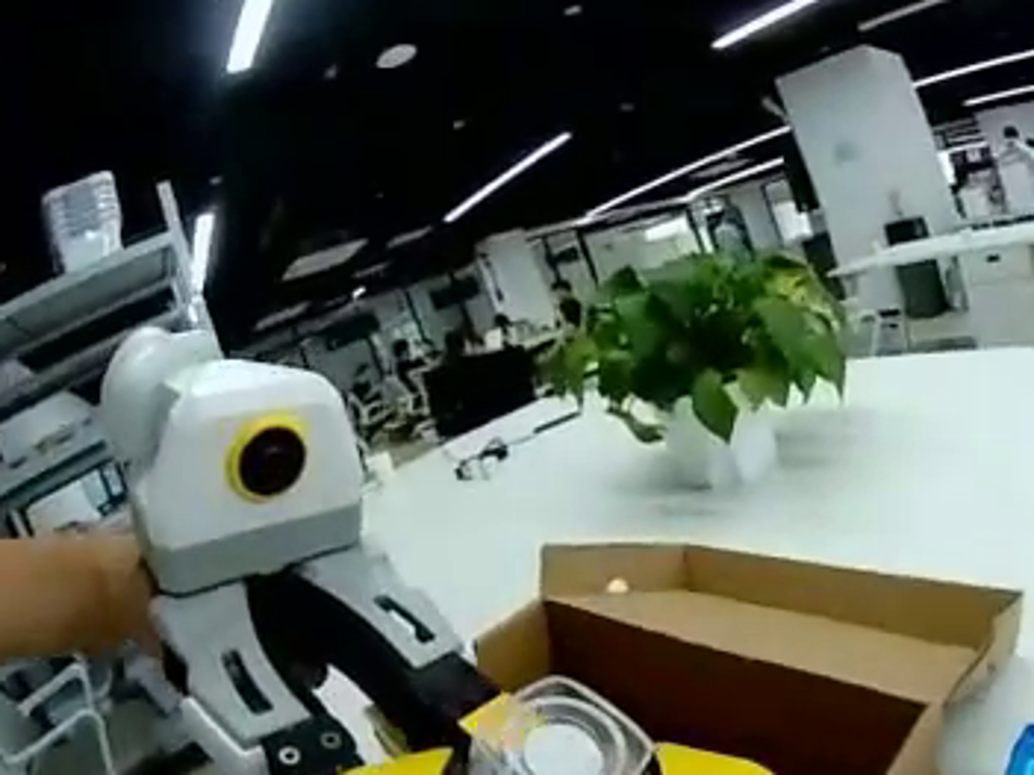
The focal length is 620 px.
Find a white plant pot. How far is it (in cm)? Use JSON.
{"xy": [714, 464], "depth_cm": 74.9}
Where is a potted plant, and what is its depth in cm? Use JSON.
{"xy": [708, 343], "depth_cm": 65.5}
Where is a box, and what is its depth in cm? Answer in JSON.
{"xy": [814, 670], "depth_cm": 26.1}
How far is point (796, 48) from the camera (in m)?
4.190
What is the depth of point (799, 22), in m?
3.658
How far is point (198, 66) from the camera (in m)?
2.145
